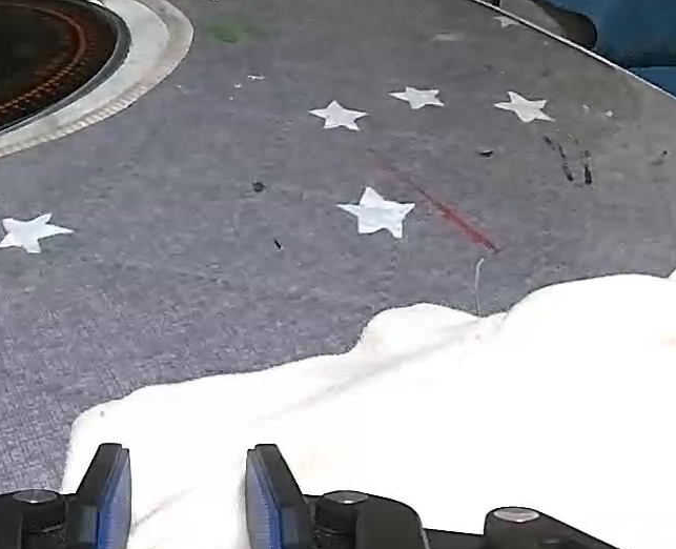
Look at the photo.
The spot at (84, 289) has a depth from the camera of 9.1 inches.
The depth of the spot at (334, 249) is 10.2 inches.
Between the spot at (253, 81) and the spot at (643, 246), the object deeper in the scene is the spot at (253, 81).
Looking through the camera, the spot at (175, 210) is about 10.6 inches away.
A string stretched from the spot at (211, 62) to the spot at (175, 210) would measure 5.3 inches.
